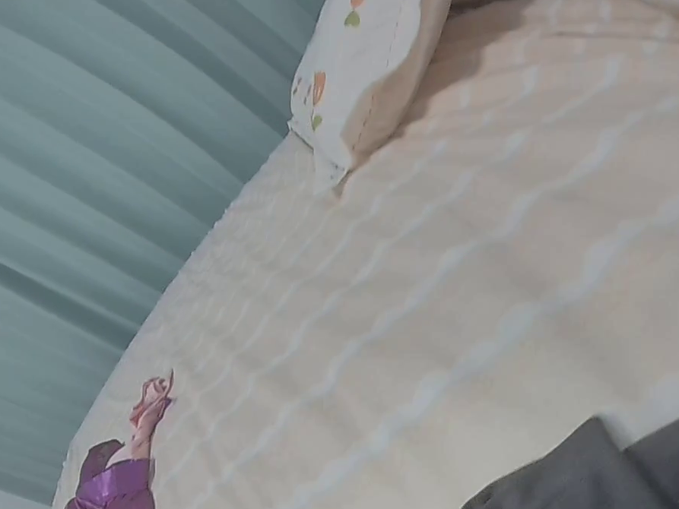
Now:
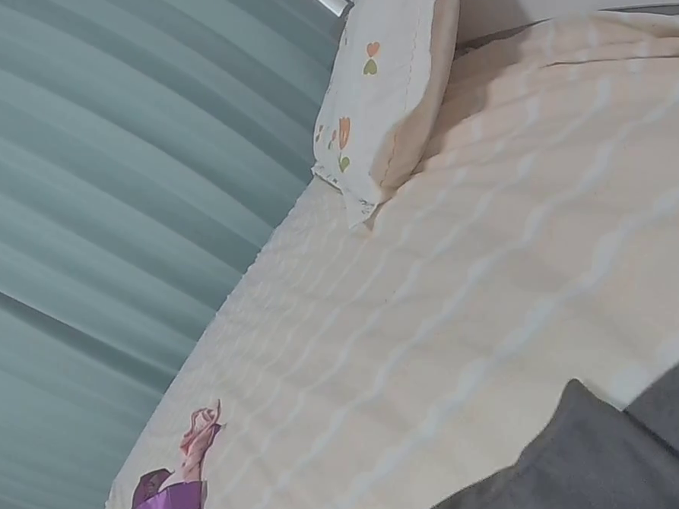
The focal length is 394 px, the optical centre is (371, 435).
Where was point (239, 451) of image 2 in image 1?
[187, 432]
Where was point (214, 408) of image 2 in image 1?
[166, 378]
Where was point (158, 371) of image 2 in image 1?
[117, 325]
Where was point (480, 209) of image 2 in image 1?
[459, 188]
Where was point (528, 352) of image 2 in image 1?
[498, 369]
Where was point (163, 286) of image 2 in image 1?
[125, 239]
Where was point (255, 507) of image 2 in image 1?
[198, 498]
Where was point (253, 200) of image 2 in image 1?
[224, 153]
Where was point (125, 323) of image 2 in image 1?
[84, 277]
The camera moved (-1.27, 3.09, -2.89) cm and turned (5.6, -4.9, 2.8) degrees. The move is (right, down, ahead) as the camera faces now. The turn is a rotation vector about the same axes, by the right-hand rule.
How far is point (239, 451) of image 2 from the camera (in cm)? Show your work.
In image 1: (187, 432)
Lens distortion: too large to triangulate
Depth ≈ 49.9 cm
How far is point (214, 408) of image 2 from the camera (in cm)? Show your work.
In image 1: (166, 378)
Lens distortion: too large to triangulate
Depth ≈ 69.0 cm
